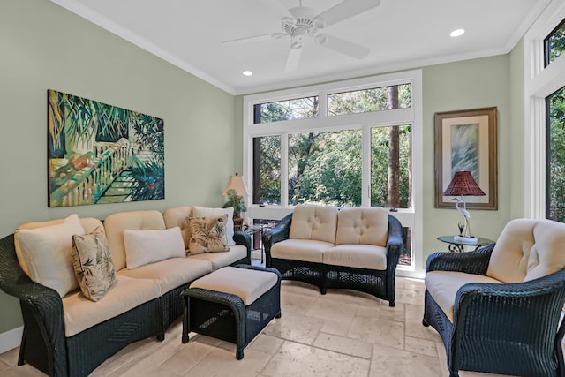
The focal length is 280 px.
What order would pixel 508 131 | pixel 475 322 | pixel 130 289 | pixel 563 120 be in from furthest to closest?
pixel 508 131
pixel 563 120
pixel 130 289
pixel 475 322

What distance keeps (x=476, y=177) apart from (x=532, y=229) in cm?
161

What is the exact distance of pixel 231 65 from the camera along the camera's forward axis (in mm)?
3904

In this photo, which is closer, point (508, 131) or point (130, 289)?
point (130, 289)

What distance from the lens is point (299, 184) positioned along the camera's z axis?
182 inches

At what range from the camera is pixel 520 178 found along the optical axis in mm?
3090

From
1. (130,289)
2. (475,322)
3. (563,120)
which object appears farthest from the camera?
(563,120)

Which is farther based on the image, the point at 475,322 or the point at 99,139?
the point at 99,139

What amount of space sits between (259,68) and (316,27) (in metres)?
1.83

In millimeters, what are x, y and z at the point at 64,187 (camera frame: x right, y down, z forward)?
(-1941, -8, 2484)

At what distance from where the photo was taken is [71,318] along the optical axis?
168cm

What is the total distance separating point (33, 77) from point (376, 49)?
348 cm

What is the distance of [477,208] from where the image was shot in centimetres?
351

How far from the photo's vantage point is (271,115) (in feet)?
15.9

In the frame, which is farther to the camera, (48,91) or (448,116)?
(448,116)

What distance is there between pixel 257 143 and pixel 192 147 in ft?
4.27

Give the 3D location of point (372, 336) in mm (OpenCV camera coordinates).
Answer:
(746, 1235, 2328)

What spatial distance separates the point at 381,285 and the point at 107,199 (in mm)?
2997

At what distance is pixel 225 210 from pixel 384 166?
2.33 metres

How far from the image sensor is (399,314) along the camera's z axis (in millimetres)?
2732

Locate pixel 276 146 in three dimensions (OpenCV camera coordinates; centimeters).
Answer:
(-10, -73, 482)

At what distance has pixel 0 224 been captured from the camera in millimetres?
2123

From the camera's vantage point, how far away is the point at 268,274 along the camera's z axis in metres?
2.50
